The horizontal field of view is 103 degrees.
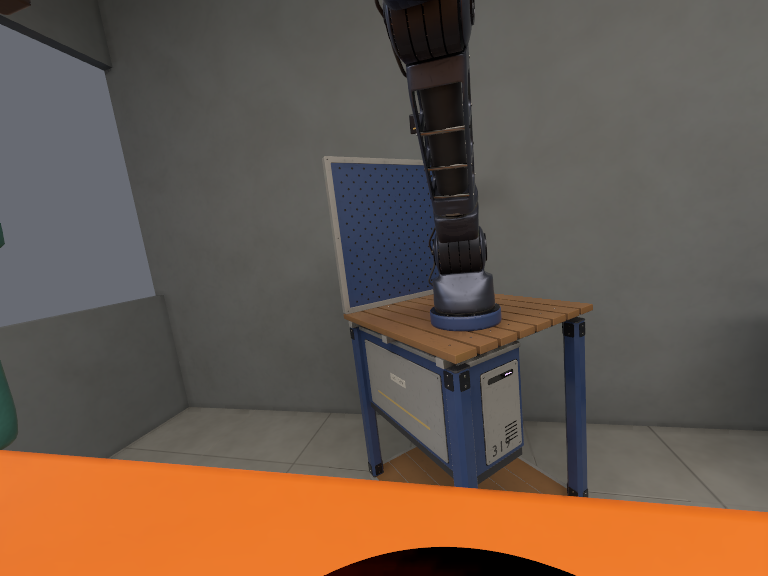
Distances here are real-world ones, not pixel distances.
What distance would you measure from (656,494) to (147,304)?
2974mm

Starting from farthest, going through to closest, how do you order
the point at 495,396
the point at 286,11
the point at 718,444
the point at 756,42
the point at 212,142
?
the point at 212,142, the point at 286,11, the point at 718,444, the point at 756,42, the point at 495,396

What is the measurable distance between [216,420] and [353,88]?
2311 millimetres

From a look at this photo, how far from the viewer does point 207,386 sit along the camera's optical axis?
230.5 centimetres

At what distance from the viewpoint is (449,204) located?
2.231 feet

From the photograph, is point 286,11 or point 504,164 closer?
point 504,164

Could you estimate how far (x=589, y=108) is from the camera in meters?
1.411

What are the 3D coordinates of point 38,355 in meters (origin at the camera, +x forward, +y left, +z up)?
(1.584, 1.800, -0.352)

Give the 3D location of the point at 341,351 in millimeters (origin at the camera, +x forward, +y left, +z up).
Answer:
(1961, 274, -410)

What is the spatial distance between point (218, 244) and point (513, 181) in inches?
73.54

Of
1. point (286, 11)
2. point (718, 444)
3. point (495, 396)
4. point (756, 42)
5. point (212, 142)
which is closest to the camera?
point (495, 396)

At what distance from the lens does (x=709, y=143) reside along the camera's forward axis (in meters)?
1.325

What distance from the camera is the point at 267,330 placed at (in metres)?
2.079

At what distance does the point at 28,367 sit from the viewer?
1546mm

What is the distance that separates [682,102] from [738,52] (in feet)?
0.784

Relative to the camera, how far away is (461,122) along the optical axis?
54.6 cm

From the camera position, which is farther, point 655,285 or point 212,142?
point 212,142

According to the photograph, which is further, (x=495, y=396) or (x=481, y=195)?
(x=481, y=195)

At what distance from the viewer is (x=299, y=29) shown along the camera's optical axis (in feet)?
5.517

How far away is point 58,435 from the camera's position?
1.637 m

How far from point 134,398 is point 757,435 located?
11.353 feet

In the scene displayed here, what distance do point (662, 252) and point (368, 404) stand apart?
153.0cm

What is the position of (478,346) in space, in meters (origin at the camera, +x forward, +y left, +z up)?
(0.688, -0.214, -0.132)
